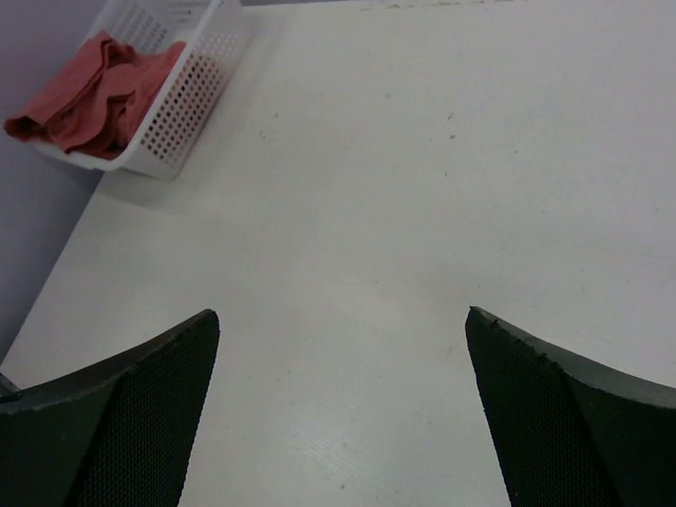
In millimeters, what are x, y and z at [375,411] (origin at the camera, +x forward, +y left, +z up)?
(393, -27, -143)

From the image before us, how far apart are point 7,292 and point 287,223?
508 mm

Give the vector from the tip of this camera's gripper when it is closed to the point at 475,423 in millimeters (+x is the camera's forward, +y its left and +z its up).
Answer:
(208, -113, -123)

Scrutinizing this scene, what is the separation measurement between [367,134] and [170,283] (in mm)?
323

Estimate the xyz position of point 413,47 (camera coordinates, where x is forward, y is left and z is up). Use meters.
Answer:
(0.530, -0.086, 0.274)

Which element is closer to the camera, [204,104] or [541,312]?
[541,312]

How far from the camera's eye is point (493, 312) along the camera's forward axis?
0.383 meters

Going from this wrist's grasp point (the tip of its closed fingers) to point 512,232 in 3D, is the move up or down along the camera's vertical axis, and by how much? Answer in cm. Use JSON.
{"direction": "up", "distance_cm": 4.4}

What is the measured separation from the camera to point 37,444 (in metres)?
0.063

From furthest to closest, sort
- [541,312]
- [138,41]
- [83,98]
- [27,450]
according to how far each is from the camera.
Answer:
[138,41]
[83,98]
[541,312]
[27,450]

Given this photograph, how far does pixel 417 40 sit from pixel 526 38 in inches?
5.22

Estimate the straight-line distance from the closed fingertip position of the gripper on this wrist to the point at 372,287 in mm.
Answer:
290

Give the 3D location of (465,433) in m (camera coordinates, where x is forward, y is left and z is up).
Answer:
(0.357, -0.103, -0.150)

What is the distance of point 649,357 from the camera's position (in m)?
0.325

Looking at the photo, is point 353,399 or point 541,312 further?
point 353,399

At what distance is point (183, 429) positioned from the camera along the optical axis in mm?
118

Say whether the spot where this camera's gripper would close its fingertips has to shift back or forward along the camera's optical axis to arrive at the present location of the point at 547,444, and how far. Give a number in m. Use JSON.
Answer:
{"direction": "back", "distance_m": 0.057}

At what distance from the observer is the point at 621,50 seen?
1.376ft

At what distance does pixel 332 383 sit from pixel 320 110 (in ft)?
1.156

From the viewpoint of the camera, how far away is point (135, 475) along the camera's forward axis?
9.2 cm

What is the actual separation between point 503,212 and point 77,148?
559 millimetres

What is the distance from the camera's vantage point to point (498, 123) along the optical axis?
44.7 cm

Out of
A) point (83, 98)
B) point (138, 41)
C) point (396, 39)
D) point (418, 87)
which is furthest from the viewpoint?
point (138, 41)

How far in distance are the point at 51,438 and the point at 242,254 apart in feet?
1.528

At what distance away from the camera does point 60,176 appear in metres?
0.691

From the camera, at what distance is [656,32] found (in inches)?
16.22

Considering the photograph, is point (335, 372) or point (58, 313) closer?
point (335, 372)
